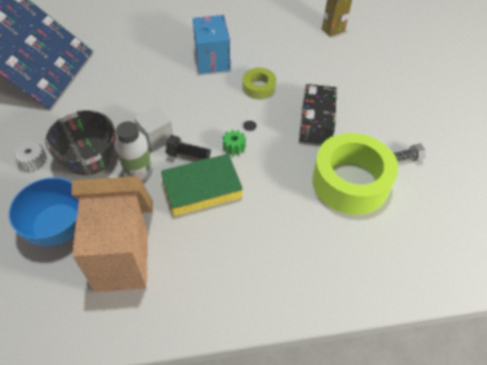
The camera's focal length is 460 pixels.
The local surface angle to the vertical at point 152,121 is 89 degrees.
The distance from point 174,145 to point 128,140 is 0.092 m.
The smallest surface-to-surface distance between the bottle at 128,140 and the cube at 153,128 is 0.020 m.
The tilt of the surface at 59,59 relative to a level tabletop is 40 degrees.
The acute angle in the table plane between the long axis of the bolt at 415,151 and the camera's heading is 72 degrees.
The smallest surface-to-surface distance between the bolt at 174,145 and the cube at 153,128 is 0.009 m.
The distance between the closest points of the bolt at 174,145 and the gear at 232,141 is 0.022 m.
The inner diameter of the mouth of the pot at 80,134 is 0.098 m.
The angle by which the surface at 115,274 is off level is 90 degrees.
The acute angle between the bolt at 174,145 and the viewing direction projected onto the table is 75 degrees.
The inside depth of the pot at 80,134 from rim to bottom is 0.048 m.
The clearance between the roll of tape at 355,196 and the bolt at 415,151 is 0.007 m.
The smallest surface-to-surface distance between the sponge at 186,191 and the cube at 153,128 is 0.062 m.
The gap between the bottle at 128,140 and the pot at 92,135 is 0.011 m.
